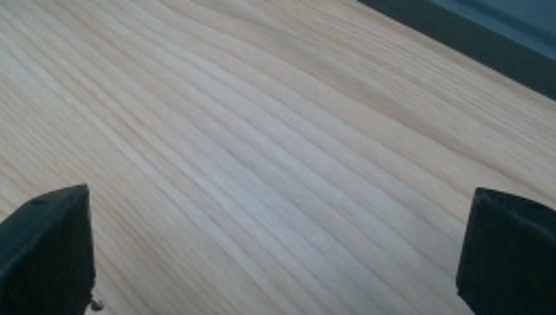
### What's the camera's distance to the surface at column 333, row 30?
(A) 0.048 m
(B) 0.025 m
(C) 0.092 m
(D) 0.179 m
(D)

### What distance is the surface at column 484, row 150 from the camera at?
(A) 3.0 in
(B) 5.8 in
(B)

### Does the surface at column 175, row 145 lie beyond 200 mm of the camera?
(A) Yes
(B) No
(B)

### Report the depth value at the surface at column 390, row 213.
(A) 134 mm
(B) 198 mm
(A)

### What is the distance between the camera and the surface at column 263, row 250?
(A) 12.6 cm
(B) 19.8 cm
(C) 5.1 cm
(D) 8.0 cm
(A)

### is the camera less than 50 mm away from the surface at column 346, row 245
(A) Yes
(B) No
(B)

